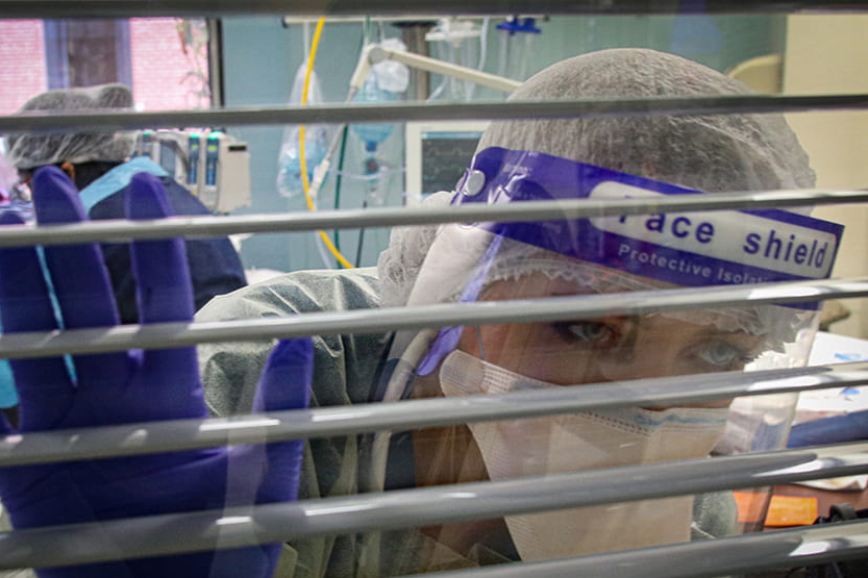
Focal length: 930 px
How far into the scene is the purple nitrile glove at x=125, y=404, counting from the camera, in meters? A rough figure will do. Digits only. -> 0.37
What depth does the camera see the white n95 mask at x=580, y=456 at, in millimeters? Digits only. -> 471
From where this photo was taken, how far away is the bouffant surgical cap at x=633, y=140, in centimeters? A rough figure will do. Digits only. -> 46
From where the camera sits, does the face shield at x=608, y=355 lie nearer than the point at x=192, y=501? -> No
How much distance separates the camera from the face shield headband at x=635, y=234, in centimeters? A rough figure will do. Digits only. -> 42
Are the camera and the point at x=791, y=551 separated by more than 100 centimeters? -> No
